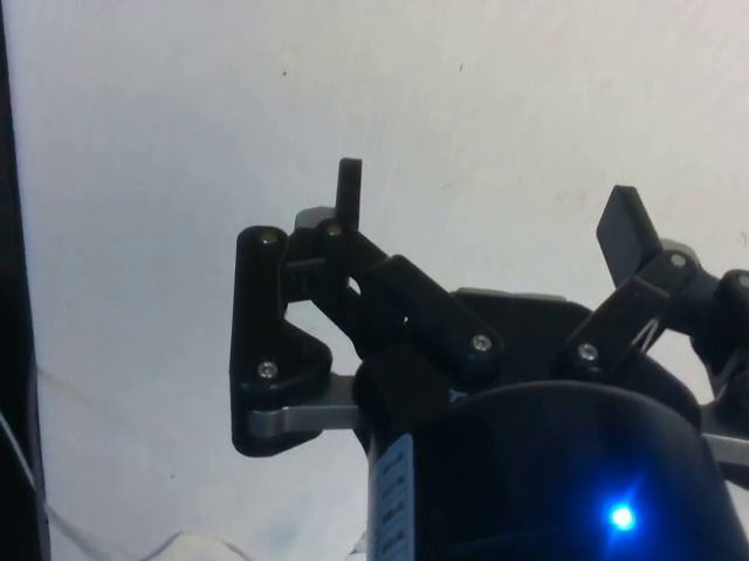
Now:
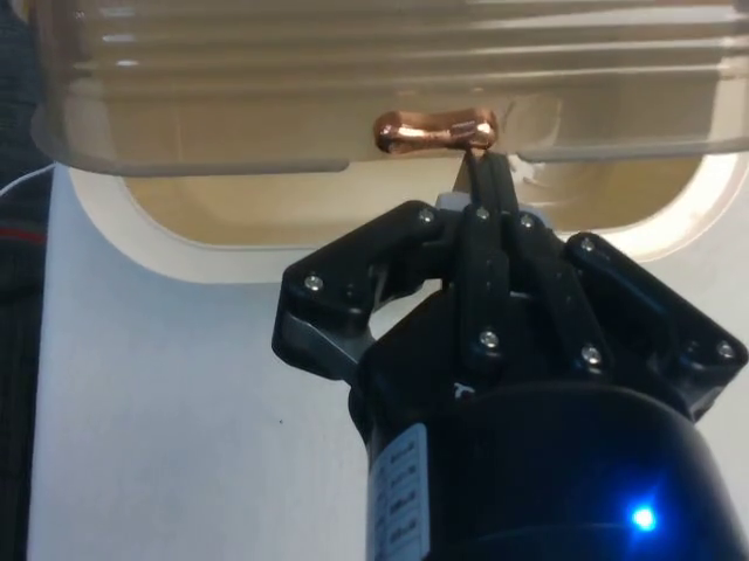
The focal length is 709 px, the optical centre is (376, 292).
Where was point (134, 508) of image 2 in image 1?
[127, 165]
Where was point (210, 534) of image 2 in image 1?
[210, 196]
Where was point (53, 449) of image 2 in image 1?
[30, 96]
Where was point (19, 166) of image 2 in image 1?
out of view
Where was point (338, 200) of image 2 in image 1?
out of view
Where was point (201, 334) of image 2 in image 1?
out of view
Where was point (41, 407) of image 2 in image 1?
[9, 47]
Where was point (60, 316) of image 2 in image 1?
out of view
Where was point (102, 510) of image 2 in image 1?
[93, 165]
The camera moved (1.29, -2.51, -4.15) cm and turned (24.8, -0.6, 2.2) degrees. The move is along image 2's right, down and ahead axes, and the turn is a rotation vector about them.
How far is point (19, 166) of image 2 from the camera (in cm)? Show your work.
Match in image 1: out of view, so can't triangulate
Depth ≈ 129.6 cm
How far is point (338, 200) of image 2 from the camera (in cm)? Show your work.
Match in image 1: out of view, so can't triangulate
Depth ≈ 50.0 cm
